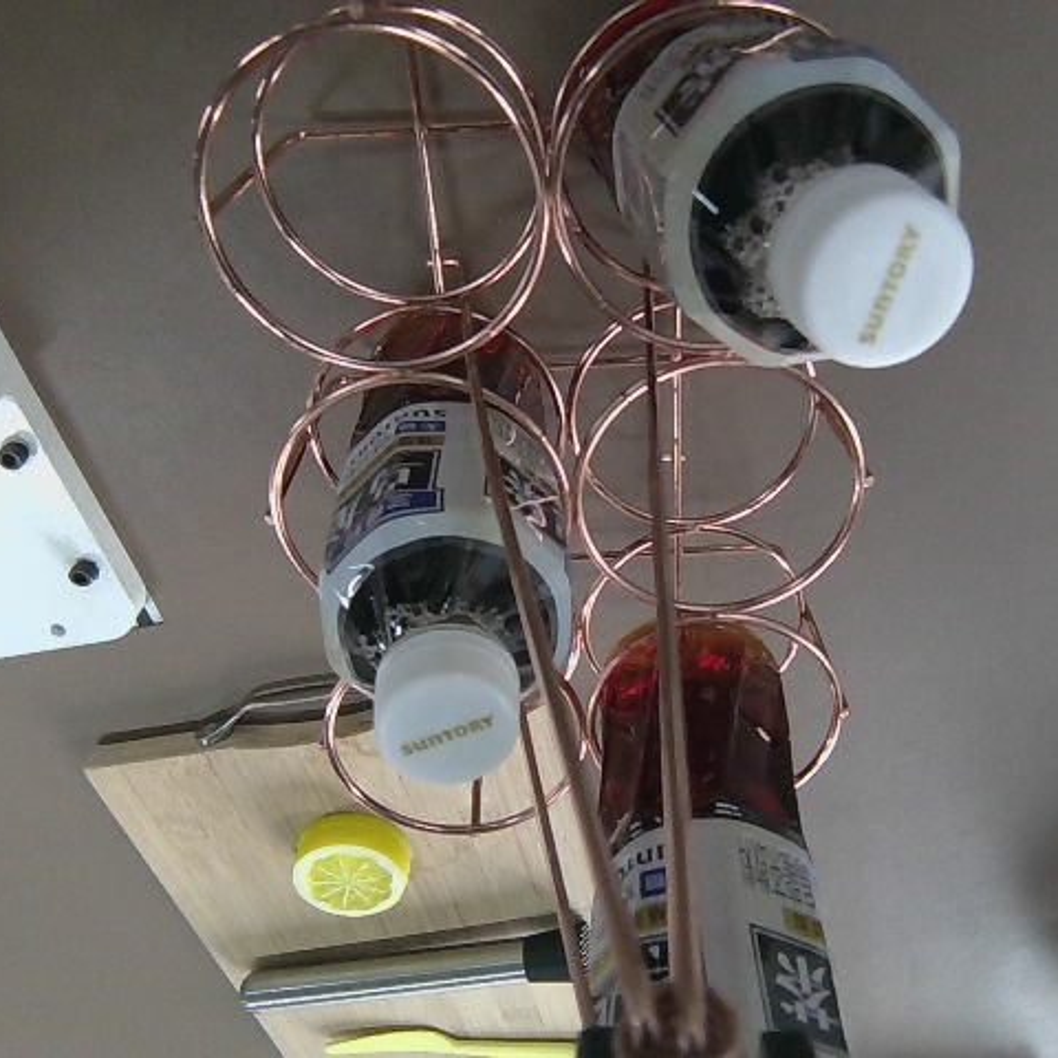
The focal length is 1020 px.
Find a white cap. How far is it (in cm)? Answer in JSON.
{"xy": [869, 252], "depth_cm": 17.5}
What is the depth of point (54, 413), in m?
0.413
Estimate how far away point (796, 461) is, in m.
0.426
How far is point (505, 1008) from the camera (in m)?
0.616
